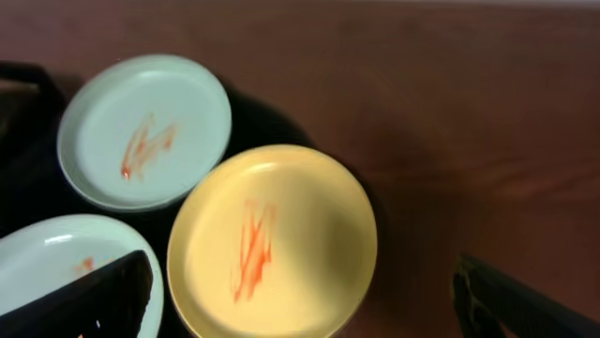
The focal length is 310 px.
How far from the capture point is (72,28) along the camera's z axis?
1.507ft

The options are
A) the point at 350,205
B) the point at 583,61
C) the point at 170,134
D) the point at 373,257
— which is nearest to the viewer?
the point at 373,257

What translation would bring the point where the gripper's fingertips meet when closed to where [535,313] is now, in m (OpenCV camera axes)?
(0.050, -0.004, -0.032)

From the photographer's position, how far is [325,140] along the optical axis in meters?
0.349

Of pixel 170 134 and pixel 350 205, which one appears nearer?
pixel 350 205

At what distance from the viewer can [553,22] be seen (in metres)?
0.443

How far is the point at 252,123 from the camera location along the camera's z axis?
358 millimetres

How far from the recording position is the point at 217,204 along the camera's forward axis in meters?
0.296

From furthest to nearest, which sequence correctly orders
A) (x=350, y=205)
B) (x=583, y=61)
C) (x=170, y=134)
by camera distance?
1. (x=583, y=61)
2. (x=170, y=134)
3. (x=350, y=205)

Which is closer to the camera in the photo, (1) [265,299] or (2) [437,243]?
(1) [265,299]

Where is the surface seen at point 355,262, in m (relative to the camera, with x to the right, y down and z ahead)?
(0.048, 0.078, 0.250)

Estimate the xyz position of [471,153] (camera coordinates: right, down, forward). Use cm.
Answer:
(19.3, -1.6, 33.6)

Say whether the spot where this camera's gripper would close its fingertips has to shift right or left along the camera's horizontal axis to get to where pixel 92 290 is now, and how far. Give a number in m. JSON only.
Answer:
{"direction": "left", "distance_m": 0.048}

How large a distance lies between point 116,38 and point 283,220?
386 mm

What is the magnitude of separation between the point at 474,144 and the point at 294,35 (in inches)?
11.03

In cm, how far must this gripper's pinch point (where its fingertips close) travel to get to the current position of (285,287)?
17.2

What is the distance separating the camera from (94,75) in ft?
1.346

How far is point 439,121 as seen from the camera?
35.9cm

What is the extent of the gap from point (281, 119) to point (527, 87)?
0.314m

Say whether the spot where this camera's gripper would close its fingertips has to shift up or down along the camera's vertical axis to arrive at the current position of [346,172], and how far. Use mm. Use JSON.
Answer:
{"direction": "up", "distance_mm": 31}

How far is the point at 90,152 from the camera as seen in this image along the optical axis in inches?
12.89

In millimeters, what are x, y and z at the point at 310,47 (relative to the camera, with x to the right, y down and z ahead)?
(19, -169, 426)

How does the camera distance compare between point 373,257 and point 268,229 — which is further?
point 268,229

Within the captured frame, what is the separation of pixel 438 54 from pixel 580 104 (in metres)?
0.177

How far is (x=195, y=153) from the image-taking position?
32.5 centimetres

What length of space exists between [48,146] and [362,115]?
36.6 centimetres

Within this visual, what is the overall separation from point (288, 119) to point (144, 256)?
28.4 cm
